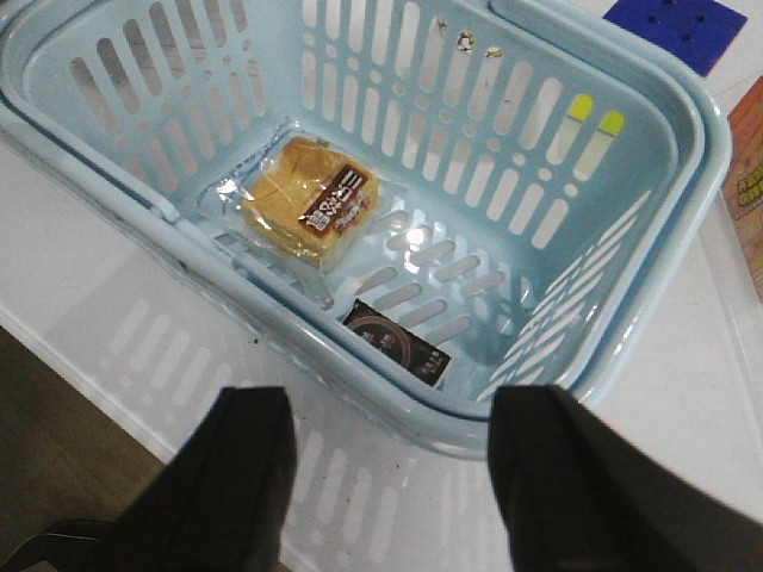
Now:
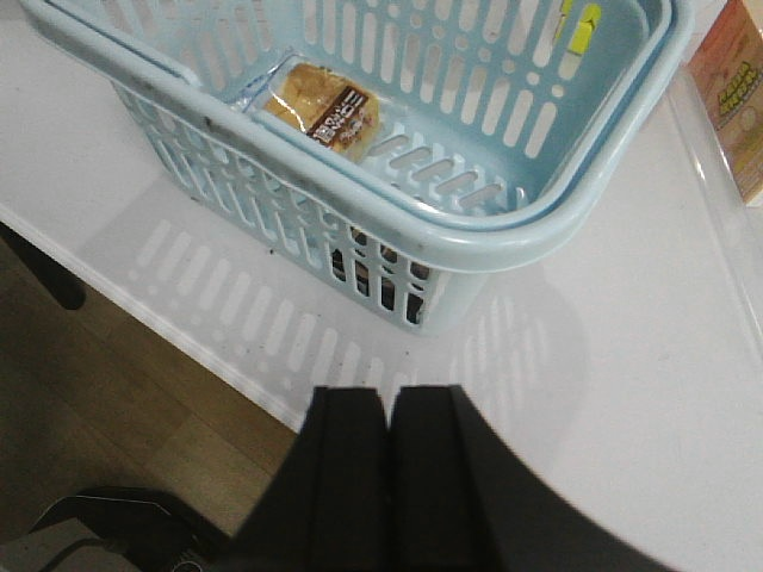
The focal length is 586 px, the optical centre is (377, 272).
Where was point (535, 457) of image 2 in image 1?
out of view
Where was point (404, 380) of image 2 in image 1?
[394, 498]
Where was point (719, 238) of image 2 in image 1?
[734, 341]
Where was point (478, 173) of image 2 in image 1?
[481, 258]
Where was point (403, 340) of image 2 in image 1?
[394, 450]
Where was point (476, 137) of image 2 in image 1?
[480, 220]
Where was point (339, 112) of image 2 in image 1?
[335, 195]
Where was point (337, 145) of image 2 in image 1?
[331, 235]
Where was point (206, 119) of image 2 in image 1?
[181, 263]
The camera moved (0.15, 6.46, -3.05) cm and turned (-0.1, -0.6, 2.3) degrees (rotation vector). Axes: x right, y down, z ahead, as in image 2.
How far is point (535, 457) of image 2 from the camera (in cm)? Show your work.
In image 1: out of view, so can't triangulate
Depth by eye ≈ 37.5 cm
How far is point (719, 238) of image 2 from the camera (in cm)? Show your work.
In image 1: (734, 341)
Lens distortion: small
With the camera's turn undone = (734, 341) rotated by (0.1, 0.6, -2.3) degrees = (745, 326)
Parallax in y = 326 - 238 = 88 px
Pixels from centre = 326 - 272 = 54 px
Depth = (focal length * move down - pixels from centre * move ahead) / parallax = (586 * 6.46 - 54 * (-3.05)) / 88 = (3785.56 - (-164.7)) / 88 = 3950.26 / 88 = 44.9 cm
